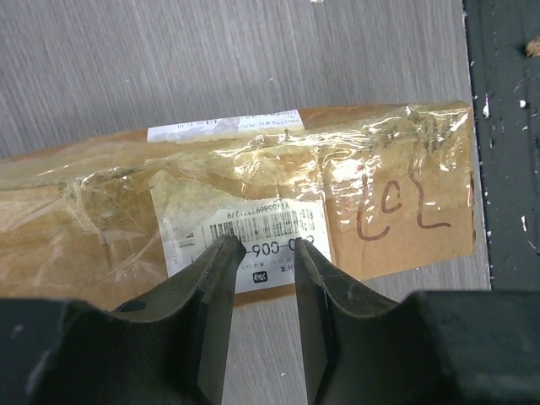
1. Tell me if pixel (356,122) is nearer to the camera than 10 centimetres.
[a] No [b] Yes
[a] No
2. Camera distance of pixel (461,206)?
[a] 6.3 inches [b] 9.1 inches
[a] 6.3 inches
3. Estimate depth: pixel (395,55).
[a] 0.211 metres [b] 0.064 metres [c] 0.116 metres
[a] 0.211 metres
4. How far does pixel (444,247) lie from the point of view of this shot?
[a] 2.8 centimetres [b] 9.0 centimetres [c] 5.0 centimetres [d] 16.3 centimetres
[d] 16.3 centimetres
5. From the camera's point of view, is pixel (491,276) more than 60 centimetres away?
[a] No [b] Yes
[a] No
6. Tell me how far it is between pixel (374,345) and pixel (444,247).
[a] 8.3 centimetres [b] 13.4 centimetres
[b] 13.4 centimetres
